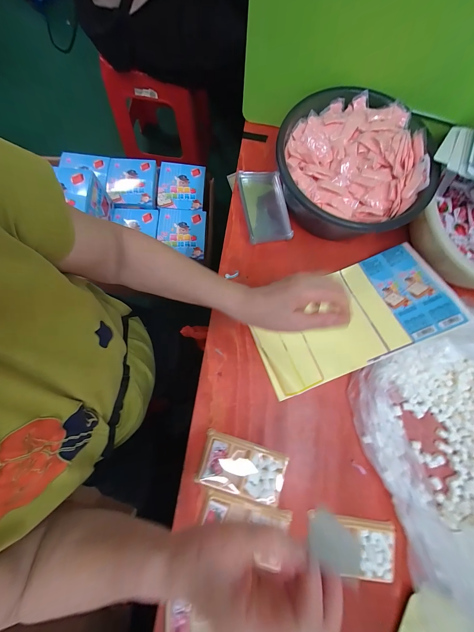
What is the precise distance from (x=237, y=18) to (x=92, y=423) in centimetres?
98.5

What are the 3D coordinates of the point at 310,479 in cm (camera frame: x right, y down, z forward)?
(11.9, 26.6, 37.6)

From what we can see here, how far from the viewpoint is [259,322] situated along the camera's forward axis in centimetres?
29.2

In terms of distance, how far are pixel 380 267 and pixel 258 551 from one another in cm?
45.5

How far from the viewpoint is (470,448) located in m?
0.394

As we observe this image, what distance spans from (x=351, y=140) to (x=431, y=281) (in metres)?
0.288

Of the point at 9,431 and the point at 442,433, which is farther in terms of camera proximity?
the point at 442,433

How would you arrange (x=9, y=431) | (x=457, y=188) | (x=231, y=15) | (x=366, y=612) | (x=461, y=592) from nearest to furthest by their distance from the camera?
(x=9, y=431)
(x=461, y=592)
(x=366, y=612)
(x=457, y=188)
(x=231, y=15)

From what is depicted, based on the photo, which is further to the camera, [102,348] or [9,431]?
[102,348]

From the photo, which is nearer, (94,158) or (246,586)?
(246,586)

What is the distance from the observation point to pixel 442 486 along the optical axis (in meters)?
0.383

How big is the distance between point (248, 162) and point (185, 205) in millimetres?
321

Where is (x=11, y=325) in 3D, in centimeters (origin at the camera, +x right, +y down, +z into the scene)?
(-18.3, 0.8, 18.6)

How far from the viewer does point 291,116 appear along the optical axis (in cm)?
40.3

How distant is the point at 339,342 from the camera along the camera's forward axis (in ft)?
1.374

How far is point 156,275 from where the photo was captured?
0.996 feet

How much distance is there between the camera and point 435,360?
396 millimetres

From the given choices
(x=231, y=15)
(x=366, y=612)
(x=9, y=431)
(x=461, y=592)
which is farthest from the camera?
(x=231, y=15)

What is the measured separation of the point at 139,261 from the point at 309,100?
406 mm

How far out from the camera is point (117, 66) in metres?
0.734

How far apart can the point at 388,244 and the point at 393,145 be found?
162 millimetres

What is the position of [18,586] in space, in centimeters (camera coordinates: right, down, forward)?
(-21.6, 26.8, 22.3)

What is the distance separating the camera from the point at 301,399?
40.6 cm
